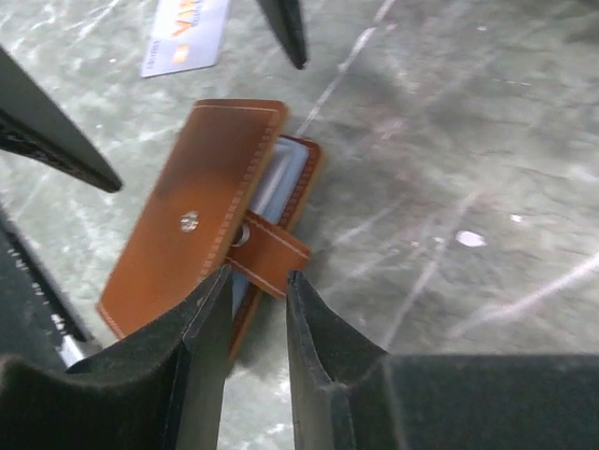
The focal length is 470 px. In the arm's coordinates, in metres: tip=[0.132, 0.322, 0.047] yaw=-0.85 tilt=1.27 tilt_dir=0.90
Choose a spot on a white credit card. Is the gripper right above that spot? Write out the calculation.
White credit card: at (191, 11)
Spot straight below the gripper: (309, 297)
Gap right in the picture ≈ -0.065 m
Gap up in the picture ≈ 0.165 m
Picture right, in the arm's axes = (cos(yaw), sin(yaw)) = (cos(-0.85), sin(-0.85)) = (0.660, -0.751)
Picture up, in the arm's axes = (-sin(yaw), cos(yaw)) = (0.751, 0.660)
Move = gap right × picture right + gap up × picture up = -0.065 × (0.660, -0.751) + 0.165 × (0.751, 0.660) = (0.081, 0.158) m
Target = tip + move = (0.132, 0.322) + (0.081, 0.158) = (0.213, 0.480) m
Distance to move = √(0.081² + 0.158²) = 0.178 m
Lined up (within 0.02 m)? 0.178 ≥ 0.02, so no
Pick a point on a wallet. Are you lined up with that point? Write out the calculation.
Wallet: at (220, 213)
Spot straight below the gripper: (309, 297)
Gap right in the picture ≈ -0.016 m
Gap up in the picture ≈ 0.024 m
Picture right, in the arm's axes = (cos(yaw), sin(yaw)) = (cos(-0.85), sin(-0.85)) = (0.660, -0.751)
Picture up, in the arm's axes = (-sin(yaw), cos(yaw)) = (0.751, 0.660)
Move = gap right × picture right + gap up × picture up = -0.016 × (0.660, -0.751) + 0.024 × (0.751, 0.660) = (0.007, 0.028) m
Target = tip + move = (0.132, 0.322) + (0.007, 0.028) = (0.139, 0.350) m
Distance to move = √(0.007² + 0.028²) = 0.029 m
Lined up (within 0.02 m)? 0.029 ≥ 0.02, so no
